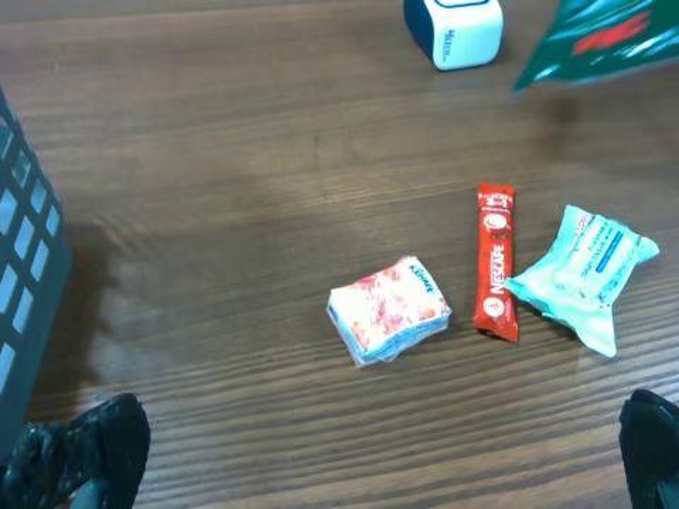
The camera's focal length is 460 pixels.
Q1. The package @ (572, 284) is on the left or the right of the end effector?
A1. Right

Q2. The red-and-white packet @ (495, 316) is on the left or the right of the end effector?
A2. Right

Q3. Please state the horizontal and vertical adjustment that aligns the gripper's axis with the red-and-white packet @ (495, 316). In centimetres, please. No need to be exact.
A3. Right by 8 cm, then down by 11 cm

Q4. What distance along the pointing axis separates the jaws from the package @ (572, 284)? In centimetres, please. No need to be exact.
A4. Approximately 21 cm

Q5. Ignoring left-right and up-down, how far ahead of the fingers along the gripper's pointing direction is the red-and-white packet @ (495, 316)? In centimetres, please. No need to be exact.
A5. Approximately 20 cm

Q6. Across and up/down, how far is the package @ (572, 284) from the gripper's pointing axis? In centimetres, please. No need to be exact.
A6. Right by 13 cm, then down by 9 cm

